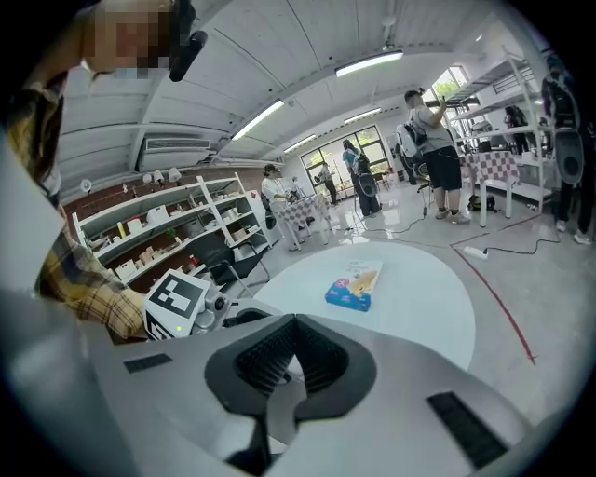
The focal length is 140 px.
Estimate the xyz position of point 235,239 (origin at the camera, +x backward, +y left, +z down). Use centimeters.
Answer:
(-264.2, 123.4, -9.9)

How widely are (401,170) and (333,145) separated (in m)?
2.74

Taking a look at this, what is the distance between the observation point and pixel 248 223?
10.780 feet

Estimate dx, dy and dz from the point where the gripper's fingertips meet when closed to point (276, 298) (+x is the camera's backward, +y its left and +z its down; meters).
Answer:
(-0.260, 0.051, 0.093)

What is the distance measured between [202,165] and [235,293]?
282.3 centimetres

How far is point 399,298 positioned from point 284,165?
6.01 meters

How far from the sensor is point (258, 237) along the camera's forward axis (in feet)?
11.23

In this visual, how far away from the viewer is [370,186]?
2438 mm

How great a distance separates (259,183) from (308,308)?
4798mm

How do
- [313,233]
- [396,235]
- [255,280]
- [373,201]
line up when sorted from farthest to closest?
1. [313,233]
2. [373,201]
3. [255,280]
4. [396,235]

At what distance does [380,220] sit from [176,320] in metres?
2.68

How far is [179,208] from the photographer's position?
1.71 meters

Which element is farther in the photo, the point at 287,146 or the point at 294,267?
the point at 287,146

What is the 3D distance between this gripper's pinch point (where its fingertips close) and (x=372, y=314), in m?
0.18

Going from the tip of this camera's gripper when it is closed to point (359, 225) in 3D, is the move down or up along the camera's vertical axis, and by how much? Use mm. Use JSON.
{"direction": "up", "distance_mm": 393}

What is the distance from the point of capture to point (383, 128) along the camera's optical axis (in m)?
3.81

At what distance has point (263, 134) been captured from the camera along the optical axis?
3.11 metres

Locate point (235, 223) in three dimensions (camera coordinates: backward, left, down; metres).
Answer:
(-3.101, 1.457, -0.508)

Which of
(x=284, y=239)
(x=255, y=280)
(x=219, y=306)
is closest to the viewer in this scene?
(x=219, y=306)

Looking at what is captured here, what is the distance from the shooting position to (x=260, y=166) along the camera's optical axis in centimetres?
436.0

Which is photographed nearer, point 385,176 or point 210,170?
point 210,170

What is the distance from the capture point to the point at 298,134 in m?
3.51

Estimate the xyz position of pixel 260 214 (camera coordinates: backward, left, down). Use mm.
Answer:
(-3387, 929, -750)

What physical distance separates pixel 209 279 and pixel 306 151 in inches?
212.19

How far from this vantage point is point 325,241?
2.24 meters

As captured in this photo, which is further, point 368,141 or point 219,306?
point 368,141

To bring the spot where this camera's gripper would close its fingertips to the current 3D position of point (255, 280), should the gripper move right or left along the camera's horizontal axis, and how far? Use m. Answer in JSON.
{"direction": "left", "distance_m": 0.639}
